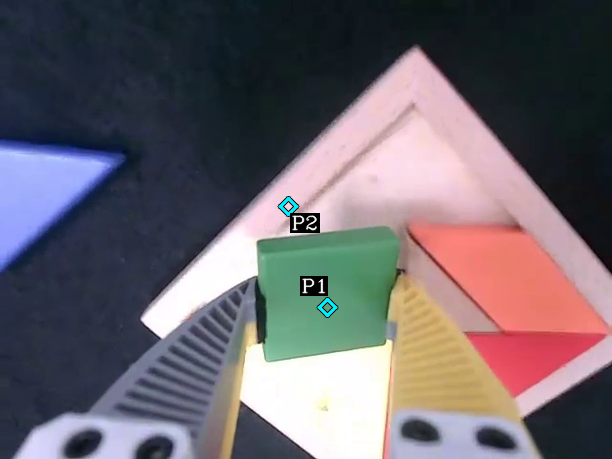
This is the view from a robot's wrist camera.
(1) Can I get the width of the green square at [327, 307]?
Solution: 3.7 centimeters.
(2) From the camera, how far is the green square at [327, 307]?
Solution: 12.0 centimeters.
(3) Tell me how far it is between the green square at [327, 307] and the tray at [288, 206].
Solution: 3.3 centimeters.
